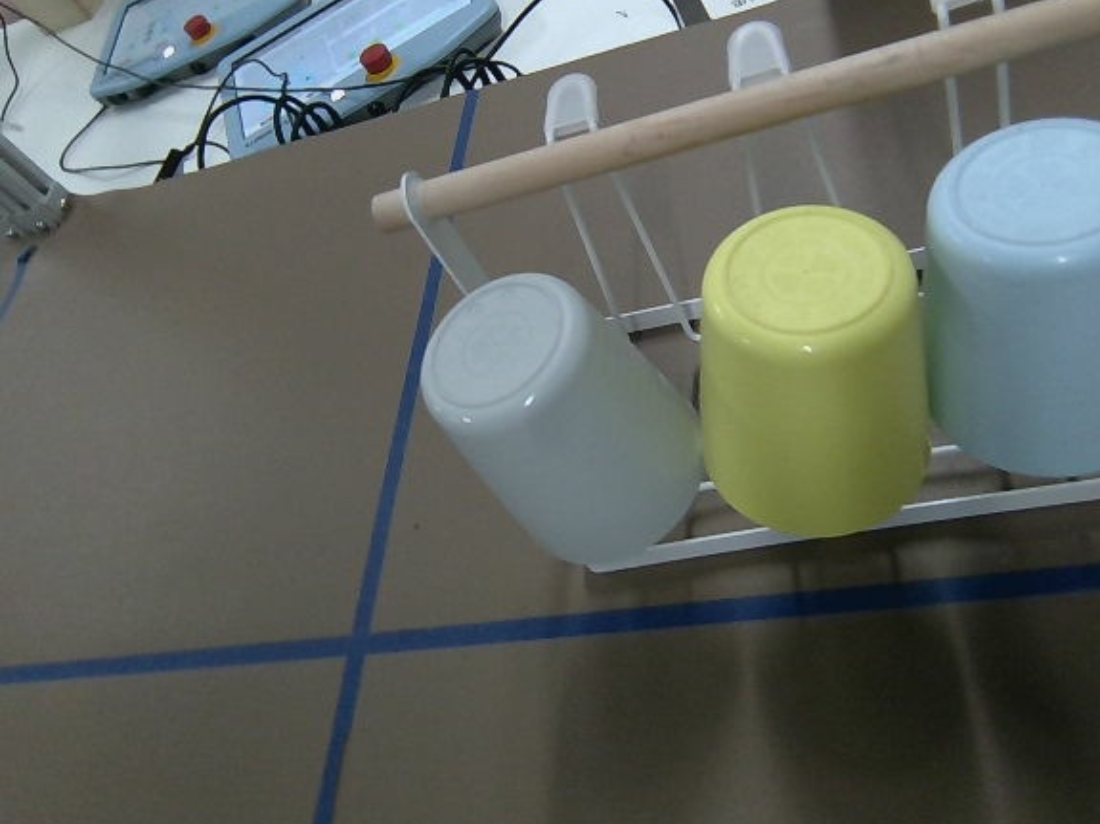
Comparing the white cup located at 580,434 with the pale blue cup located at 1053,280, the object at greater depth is the white cup.
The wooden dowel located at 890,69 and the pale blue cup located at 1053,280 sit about 7.6 cm from each other.
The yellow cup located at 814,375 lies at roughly 23.5 cm from the camera.
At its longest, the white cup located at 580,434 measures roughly 10.1 cm.
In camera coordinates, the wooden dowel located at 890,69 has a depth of 25.0 cm.
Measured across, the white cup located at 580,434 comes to 6.2 cm.
